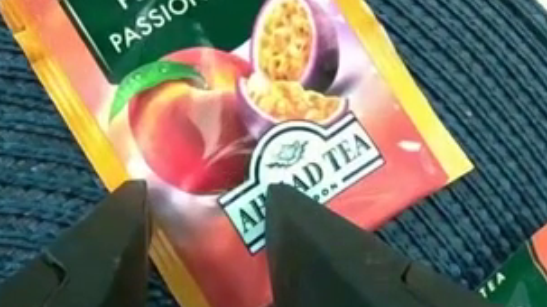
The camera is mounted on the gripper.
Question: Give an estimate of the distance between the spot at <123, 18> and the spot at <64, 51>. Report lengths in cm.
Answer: I'd say 1.2 cm.

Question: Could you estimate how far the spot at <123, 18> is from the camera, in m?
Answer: The depth is 0.103 m.

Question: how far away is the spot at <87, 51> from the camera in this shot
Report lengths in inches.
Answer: I'd say 3.9 in.

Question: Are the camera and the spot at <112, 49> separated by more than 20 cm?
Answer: No.

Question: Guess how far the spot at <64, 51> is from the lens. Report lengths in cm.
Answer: The spot at <64, 51> sits about 9.8 cm away.

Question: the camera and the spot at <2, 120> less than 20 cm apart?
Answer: Yes.

